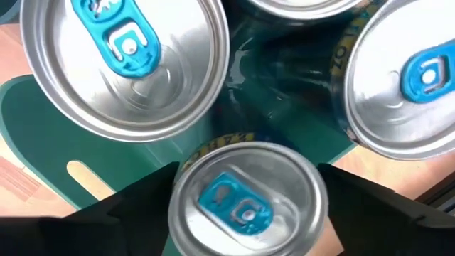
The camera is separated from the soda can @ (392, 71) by 6.6 centimeters.
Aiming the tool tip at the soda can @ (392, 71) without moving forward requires 3.7 centimeters to the right and 4.8 centimeters up.
